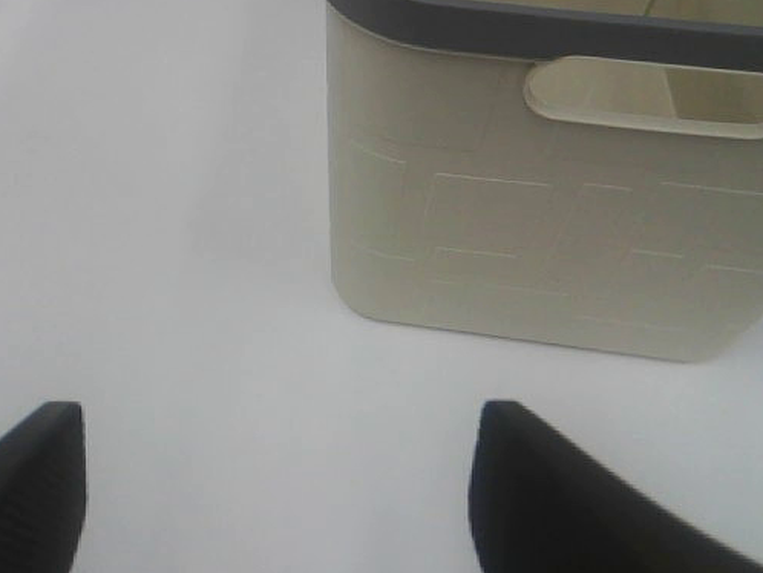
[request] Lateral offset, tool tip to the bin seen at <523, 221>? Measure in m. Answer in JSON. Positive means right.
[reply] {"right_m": 0.108}
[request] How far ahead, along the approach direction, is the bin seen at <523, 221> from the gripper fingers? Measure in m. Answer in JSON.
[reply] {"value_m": 0.207}
